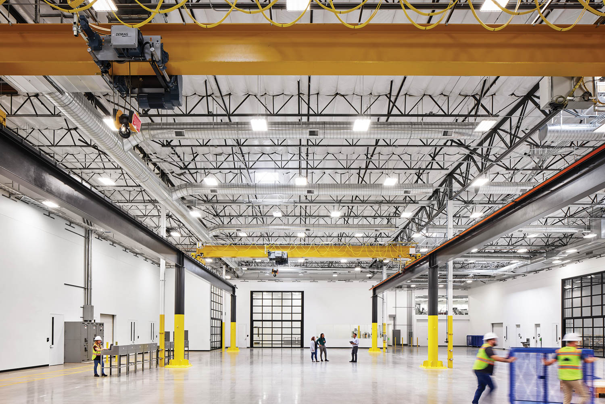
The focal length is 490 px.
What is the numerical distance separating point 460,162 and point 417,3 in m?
12.0

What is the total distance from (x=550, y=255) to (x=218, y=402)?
109 feet

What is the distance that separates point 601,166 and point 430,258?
14965 millimetres

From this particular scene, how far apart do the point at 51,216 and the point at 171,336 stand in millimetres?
23499

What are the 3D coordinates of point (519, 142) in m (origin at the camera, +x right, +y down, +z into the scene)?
(7.79, -2.13, 17.45)

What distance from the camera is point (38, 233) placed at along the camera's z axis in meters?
26.2

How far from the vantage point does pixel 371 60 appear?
9031mm

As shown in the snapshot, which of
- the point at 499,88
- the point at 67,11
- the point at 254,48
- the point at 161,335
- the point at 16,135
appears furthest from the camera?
the point at 161,335

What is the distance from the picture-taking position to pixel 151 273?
152ft

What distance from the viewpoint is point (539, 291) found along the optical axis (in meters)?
44.2

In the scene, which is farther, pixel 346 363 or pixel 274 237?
pixel 274 237

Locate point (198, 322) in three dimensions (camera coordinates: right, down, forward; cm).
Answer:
(-1013, 1171, 4719)

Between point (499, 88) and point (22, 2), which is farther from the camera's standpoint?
point (499, 88)

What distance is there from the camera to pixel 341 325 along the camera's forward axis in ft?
176

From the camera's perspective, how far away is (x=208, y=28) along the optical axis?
891 centimetres

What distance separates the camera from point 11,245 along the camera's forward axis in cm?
2353

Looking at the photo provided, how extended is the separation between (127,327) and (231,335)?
10.6 m

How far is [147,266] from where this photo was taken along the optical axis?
148 feet

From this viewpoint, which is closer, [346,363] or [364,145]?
[364,145]

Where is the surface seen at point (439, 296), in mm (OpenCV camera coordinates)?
(16773, 11478, 59344)

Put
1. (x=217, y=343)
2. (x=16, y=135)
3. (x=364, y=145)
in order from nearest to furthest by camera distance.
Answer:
(x=16, y=135), (x=364, y=145), (x=217, y=343)

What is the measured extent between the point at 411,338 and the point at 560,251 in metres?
23.1

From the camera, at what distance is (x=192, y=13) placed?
1223cm
